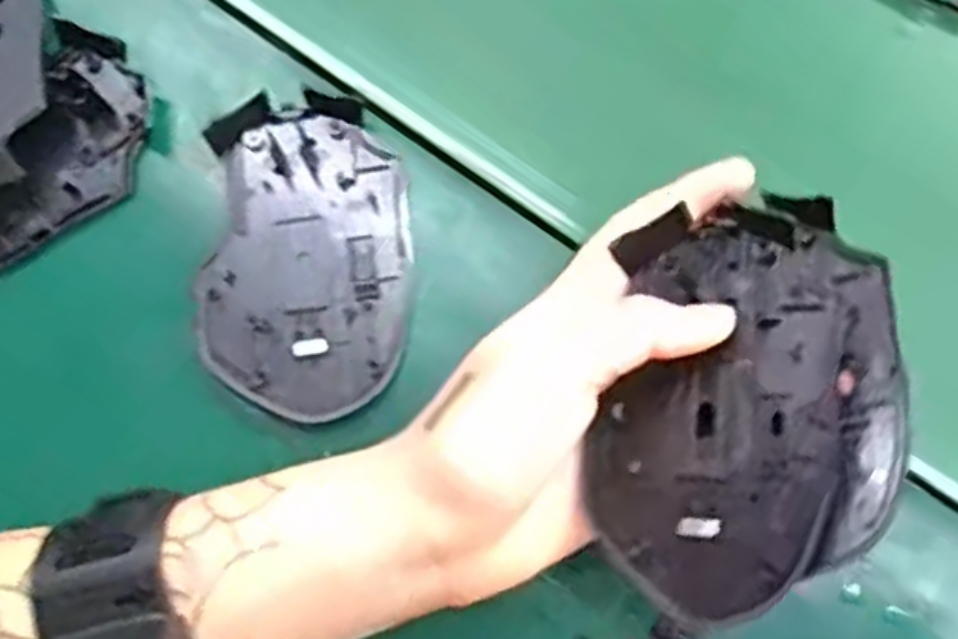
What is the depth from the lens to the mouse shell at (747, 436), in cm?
28.8
